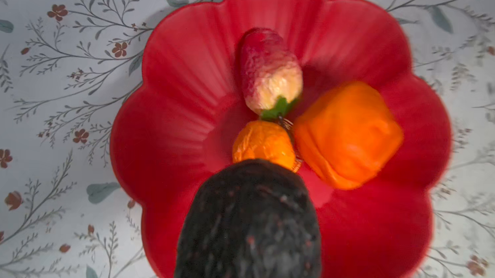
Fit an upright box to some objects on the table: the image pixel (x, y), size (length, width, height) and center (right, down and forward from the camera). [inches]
- red fruit: [271, 74]; [2.8, 1.9, 2.0]; [0.7, -2.0, 8.0] in

